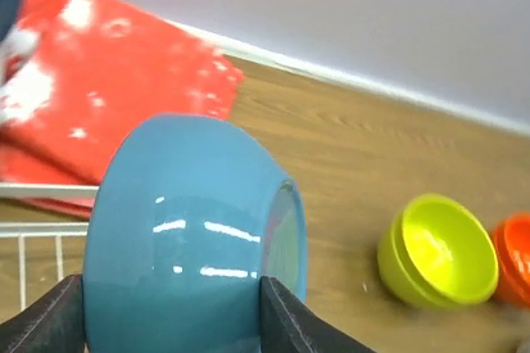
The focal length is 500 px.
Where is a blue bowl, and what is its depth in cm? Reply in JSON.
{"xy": [199, 213], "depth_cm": 13.8}
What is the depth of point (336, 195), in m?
0.582
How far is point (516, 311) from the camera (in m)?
0.610
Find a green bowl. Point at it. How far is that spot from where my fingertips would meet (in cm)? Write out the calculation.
Where the fingertips would meet: pixel (174, 289), depth ≈ 14.9 cm
Green bowl: pixel (451, 248), depth ≈ 54.2 cm
Forward = object depth − fingertip depth = 54.2 − 14.9 = 39.3 cm
Right of the fingertips ≈ 28.3 cm
Down from the fingertips ≈ 0.6 cm
Distance = √(forward² + right² + down²) = √(39.3² + 28.3² + 0.6²) = 48.4 cm
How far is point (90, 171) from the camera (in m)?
0.421
